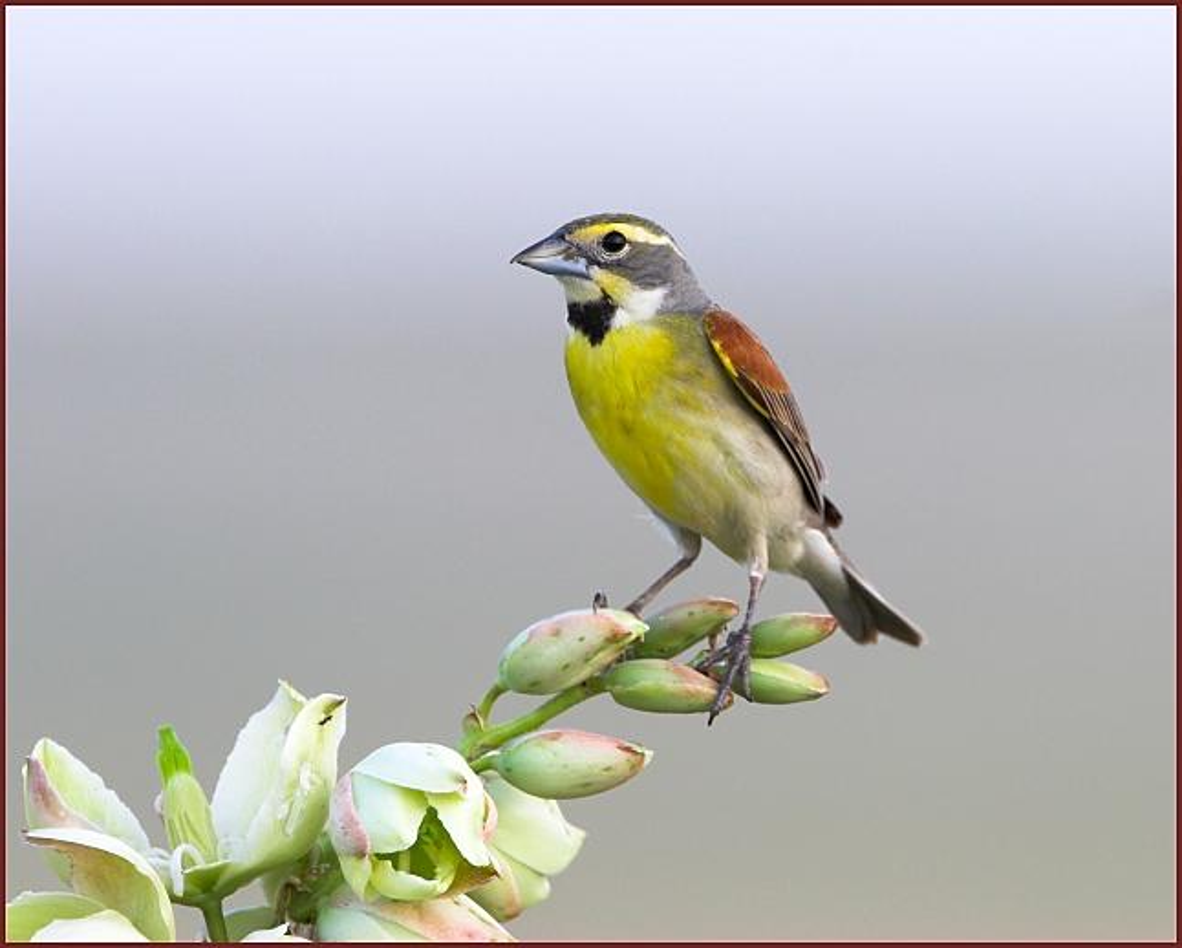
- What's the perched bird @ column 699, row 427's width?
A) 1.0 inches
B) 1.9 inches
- B) 1.9 inches
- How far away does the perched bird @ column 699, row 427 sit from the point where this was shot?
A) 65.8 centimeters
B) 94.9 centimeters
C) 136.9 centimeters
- A) 65.8 centimeters
